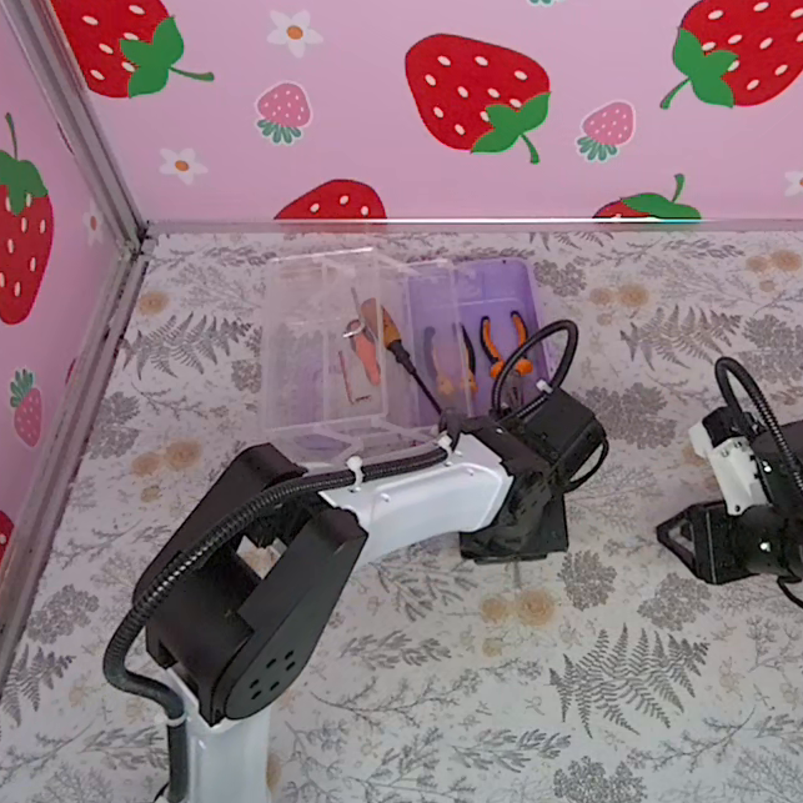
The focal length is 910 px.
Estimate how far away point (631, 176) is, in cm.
121.5
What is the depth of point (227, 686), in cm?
48.7
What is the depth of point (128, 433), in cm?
104.1
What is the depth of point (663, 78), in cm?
110.9
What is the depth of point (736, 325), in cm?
113.9
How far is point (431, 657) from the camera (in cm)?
87.6
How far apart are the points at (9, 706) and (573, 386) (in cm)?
65.1
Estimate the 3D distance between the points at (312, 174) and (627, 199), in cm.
42.4
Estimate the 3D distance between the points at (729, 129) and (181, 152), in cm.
70.6
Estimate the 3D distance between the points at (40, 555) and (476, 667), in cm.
48.6
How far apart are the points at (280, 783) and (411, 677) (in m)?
0.143
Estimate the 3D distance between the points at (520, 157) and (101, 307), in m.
0.591
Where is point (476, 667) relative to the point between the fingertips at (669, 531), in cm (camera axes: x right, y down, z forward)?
-18.6, 12.9, -0.5
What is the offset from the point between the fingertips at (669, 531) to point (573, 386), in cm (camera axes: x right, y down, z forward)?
-8.0, -12.3, 20.3
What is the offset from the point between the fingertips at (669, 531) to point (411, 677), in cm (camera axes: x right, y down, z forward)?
-24.8, 13.6, -1.3
